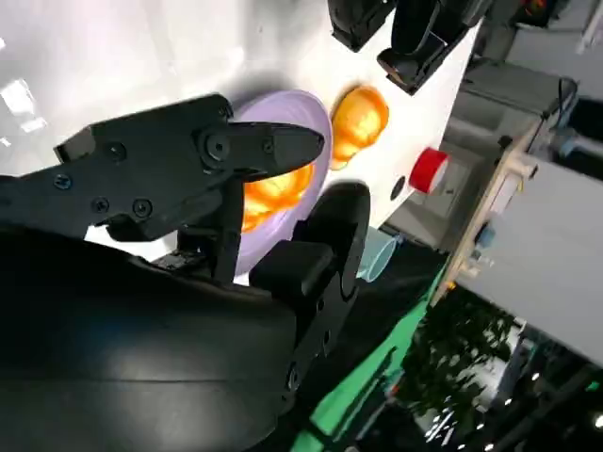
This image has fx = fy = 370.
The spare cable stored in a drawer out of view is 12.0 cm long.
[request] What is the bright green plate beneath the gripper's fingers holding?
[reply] The plate is purple, not green, and it holds an orange-brown, bread-like item.
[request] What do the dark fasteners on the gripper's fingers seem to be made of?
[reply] They seem to be made of metal.
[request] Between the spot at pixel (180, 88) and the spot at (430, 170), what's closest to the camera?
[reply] spot at pixel (180, 88)
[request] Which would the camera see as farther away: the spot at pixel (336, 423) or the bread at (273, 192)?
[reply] spot at pixel (336, 423)
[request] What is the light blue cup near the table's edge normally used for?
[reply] It is normally used for holding drinks.
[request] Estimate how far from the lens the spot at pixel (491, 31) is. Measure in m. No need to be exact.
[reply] 2.2
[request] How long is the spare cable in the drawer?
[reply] 12.0 cm
